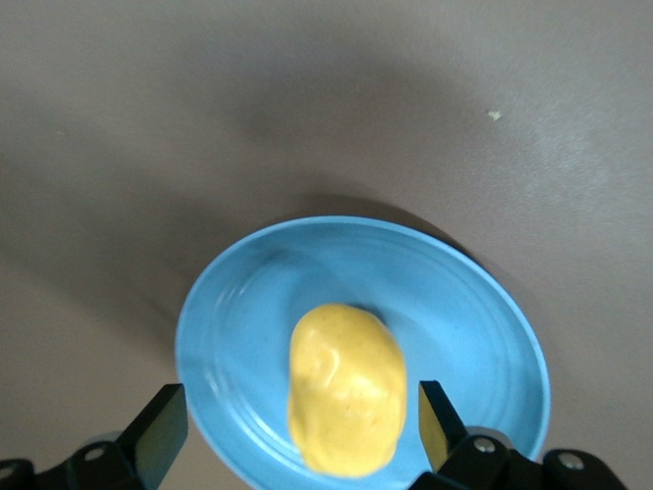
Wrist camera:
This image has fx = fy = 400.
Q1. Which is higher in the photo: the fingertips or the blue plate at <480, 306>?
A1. the blue plate at <480, 306>

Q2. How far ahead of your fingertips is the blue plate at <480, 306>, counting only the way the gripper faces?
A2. 3.1 cm

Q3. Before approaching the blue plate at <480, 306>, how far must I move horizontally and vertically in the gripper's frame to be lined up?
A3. 8.5 cm to the right / 2.7 cm up

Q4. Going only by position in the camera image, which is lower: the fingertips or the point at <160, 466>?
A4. the point at <160, 466>

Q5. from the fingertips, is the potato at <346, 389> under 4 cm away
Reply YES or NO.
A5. YES

